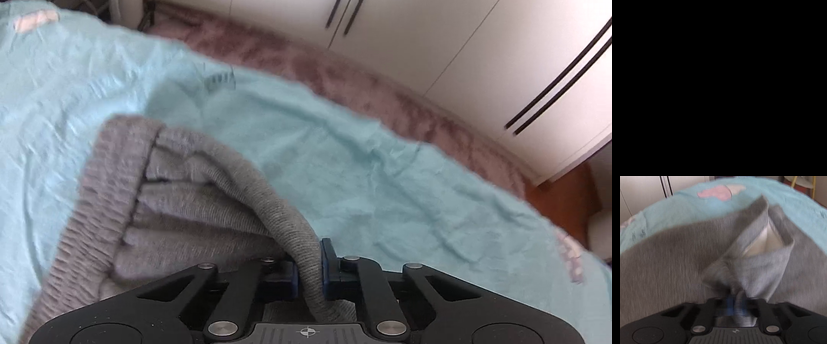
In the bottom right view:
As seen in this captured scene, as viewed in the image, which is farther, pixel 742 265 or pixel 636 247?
pixel 636 247

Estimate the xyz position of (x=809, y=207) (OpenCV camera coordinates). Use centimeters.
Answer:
(21.6, -14.0, 24.6)

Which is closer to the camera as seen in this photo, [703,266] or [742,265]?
[742,265]

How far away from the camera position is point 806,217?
0.727ft

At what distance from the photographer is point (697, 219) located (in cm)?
23.5

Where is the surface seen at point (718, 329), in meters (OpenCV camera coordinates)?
(-0.003, 0.035, 0.056)

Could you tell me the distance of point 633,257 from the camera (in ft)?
0.597

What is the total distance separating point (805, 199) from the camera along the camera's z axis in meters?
0.269

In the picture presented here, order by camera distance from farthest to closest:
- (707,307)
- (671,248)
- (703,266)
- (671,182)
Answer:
(671,182) → (671,248) → (703,266) → (707,307)

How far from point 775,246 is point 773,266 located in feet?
0.144

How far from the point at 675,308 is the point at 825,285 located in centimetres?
18.4

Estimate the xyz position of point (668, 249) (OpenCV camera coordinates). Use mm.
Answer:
(-85, -17, 182)

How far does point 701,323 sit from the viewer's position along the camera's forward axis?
0.202 feet

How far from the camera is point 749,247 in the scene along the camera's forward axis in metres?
0.164

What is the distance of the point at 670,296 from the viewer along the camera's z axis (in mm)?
136

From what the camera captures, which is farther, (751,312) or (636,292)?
(636,292)

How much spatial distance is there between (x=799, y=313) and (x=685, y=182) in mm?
1226

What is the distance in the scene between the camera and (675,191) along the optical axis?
96.2 centimetres

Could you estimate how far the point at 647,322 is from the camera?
0.056 m

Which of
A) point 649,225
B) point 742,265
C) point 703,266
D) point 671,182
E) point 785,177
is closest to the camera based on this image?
point 742,265

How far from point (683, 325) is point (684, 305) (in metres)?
0.021

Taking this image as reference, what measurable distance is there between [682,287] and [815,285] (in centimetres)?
17.3

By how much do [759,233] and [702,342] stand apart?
15.9 centimetres
